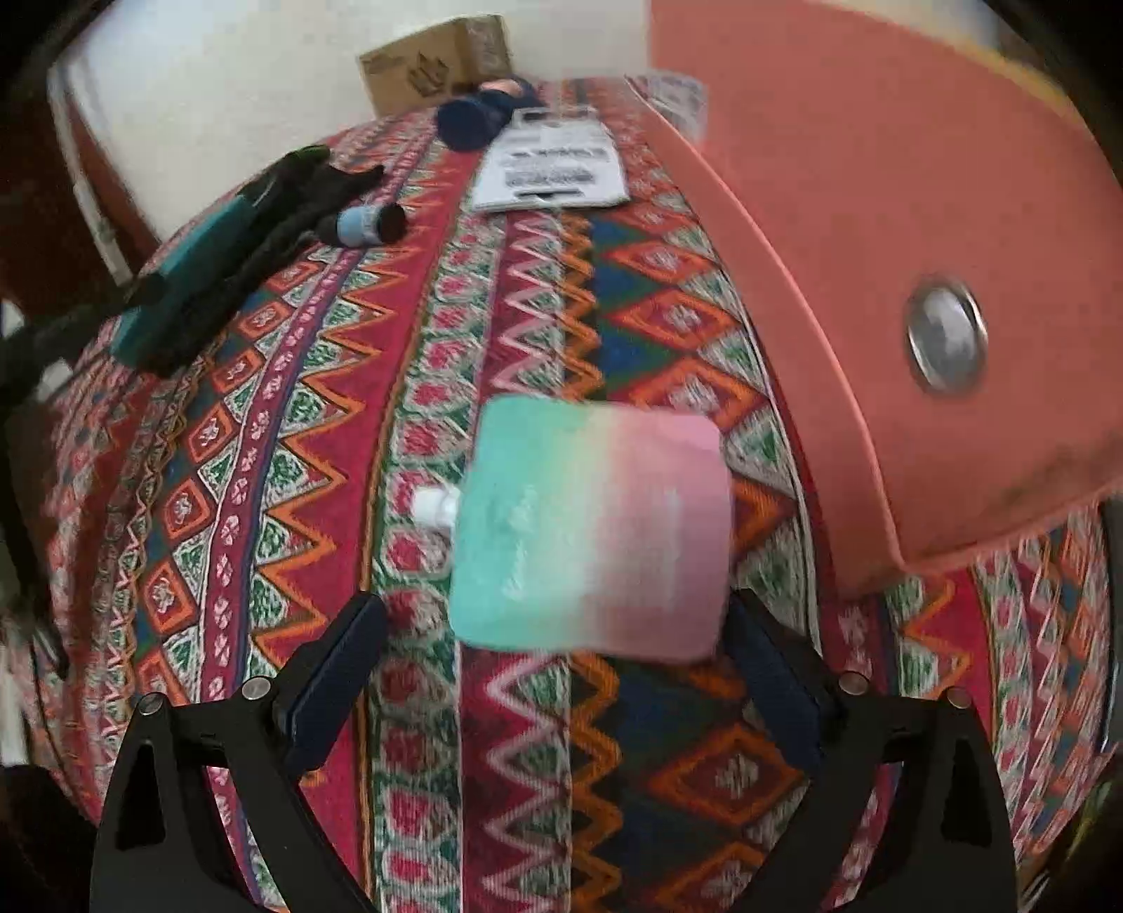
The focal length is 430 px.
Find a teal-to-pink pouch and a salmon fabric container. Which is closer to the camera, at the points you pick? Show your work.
Teal-to-pink pouch: pixel (590, 527), depth: about 11.1 cm
Salmon fabric container: pixel (878, 295), depth: about 7.5 cm
Comparison: 7.5 < 11.1
Answer: salmon fabric container
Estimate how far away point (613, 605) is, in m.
0.106
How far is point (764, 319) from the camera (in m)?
0.141
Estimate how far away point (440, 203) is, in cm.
22.4
